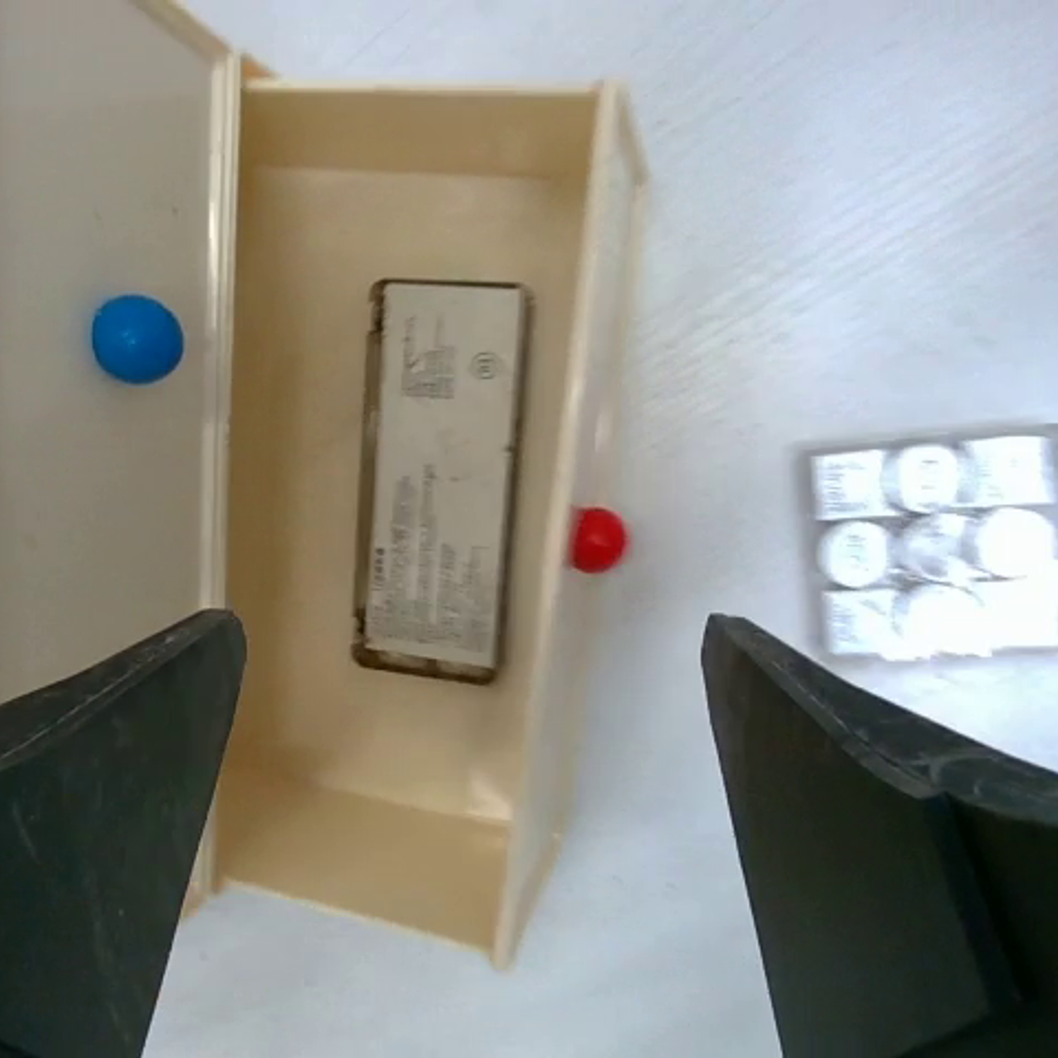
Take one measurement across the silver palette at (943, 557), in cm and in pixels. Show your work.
Physical span: about 6.5 cm
Edges: (936, 434), (950, 656)
Apparent span = sqrt((950 - 936)^2 + (656 - 434)^2) = 222 px
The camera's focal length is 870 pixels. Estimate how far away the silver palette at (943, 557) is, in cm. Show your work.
Depth = focal length * physical span / apparent span = 870 * 6.5 / 222 = 25.5 cm
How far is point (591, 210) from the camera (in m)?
0.201
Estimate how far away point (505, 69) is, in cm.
28.0
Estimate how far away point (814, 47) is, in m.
0.254
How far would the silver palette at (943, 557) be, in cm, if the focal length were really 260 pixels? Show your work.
Depth = focal length * physical span / apparent span = 260 * 6.5 / 222 = 7.6 cm
